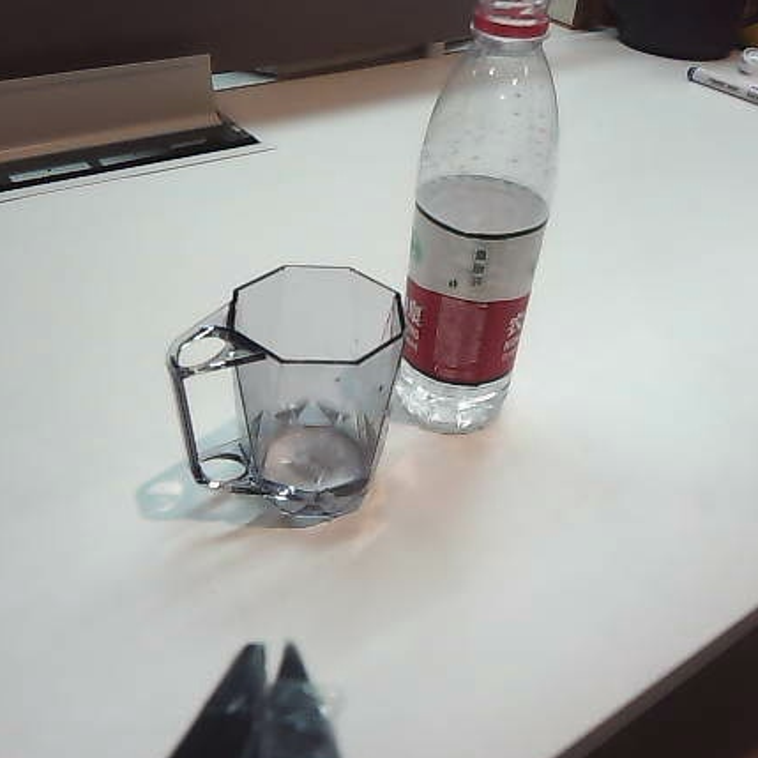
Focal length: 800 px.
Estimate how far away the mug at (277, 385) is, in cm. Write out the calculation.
True span: about 11.1 cm
Edge pixels: (257, 494), (300, 266)
Span in the image = sqrt((300 - 257)^2 + (494 - 266)^2) = 232 px
Distance from the camera = focal length * true span / span in the image = 800 * 11.1 / 232 = 38.3 cm
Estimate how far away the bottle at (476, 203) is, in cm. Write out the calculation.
True span: about 6.2 cm
Edge pixels: (415, 195), (546, 214)
Span in the image = sqrt((546 - 415)^2 + (214 - 195)^2) = 132 px
Distance from the camera = focal length * true span / span in the image = 800 * 6.2 / 132 = 37.6 cm
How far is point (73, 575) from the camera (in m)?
0.359
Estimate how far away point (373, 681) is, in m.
0.326
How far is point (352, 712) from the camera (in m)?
0.316
